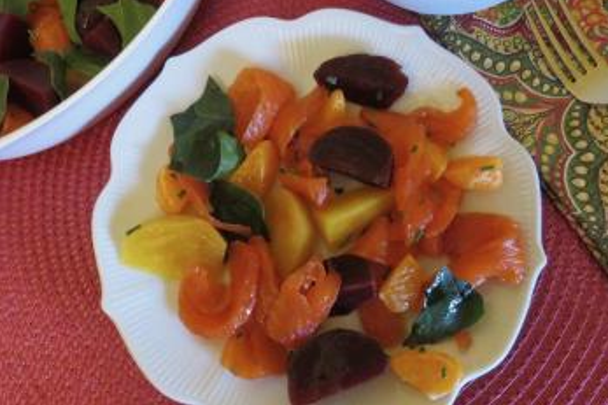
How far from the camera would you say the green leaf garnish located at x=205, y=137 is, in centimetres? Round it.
56 cm
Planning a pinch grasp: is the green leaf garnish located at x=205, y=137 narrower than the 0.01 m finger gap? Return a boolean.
False
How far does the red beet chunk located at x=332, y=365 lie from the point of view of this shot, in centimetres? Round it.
50 cm
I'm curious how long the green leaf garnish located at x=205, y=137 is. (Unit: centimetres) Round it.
5 cm
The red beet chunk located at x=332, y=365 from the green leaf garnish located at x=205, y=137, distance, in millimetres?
138 mm
